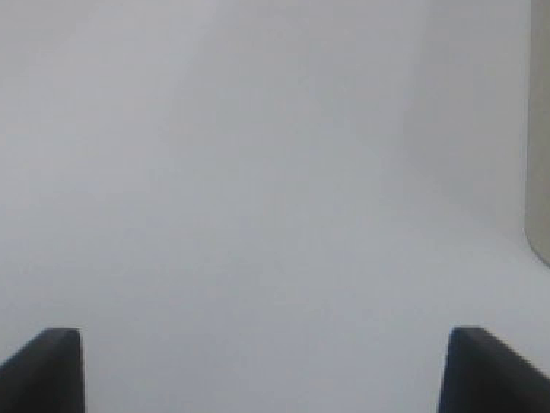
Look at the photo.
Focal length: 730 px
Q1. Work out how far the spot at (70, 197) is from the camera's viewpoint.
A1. The spot at (70, 197) sits about 0.441 m away.

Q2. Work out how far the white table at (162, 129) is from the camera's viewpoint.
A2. The white table at (162, 129) sits about 0.484 m away.

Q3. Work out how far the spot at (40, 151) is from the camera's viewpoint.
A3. The spot at (40, 151) sits about 0.463 m away.

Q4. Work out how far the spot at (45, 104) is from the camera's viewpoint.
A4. The spot at (45, 104) sits about 0.489 m away.

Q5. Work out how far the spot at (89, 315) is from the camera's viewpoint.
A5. The spot at (89, 315) sits about 0.393 m away.

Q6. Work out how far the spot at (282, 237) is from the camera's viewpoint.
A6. The spot at (282, 237) sits about 0.437 m away.

